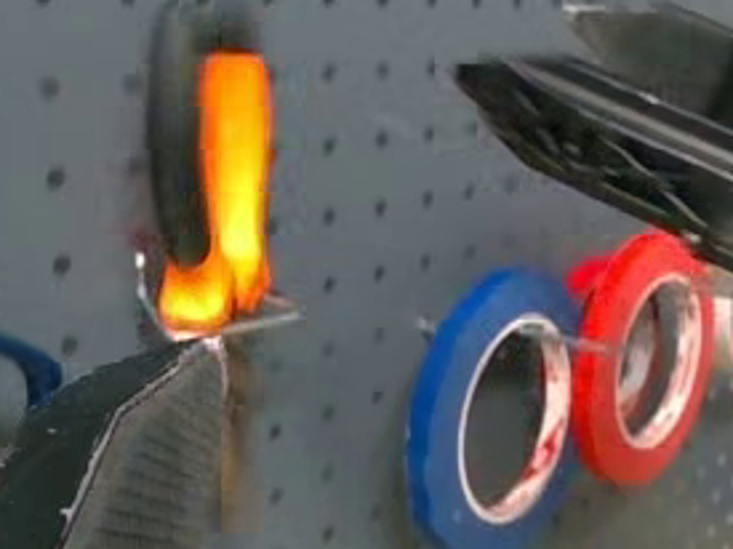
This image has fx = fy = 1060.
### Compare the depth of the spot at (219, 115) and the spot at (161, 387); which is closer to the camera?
the spot at (161, 387)

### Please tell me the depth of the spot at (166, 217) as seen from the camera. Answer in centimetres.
The depth is 29.1 centimetres.

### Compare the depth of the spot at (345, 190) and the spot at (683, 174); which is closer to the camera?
It's the spot at (683, 174).

